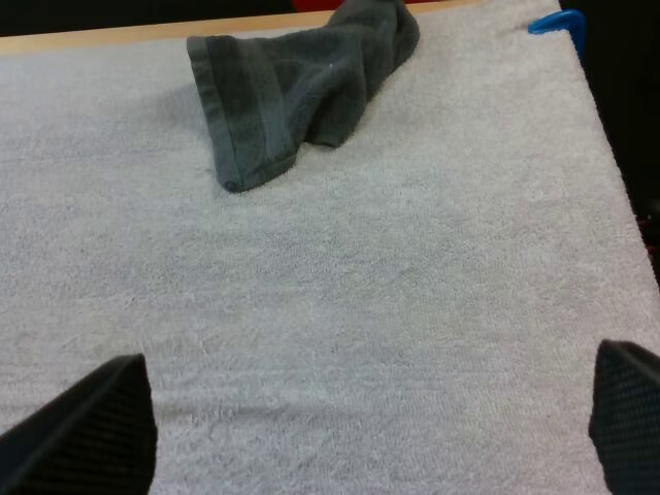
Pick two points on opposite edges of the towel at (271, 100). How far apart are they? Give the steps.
Physical size ≈ 17.2 cm
Endpoints: (205, 116), (391, 72)
Apparent size = √((391 − 205)² + (116 − 72)²) = 191 px
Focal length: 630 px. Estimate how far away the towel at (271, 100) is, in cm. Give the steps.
Distance from the camera = focal length × physical size ÷ apparent size = 630 × 17.2 ÷ 191 = 56.7 cm
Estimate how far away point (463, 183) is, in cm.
47.3
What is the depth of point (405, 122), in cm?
53.2
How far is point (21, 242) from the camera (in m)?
0.49
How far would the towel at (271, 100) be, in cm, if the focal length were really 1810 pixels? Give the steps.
Distance from the camera = focal length × physical size ÷ apparent size = 1810 × 17.2 ÷ 191 = 163.0 cm
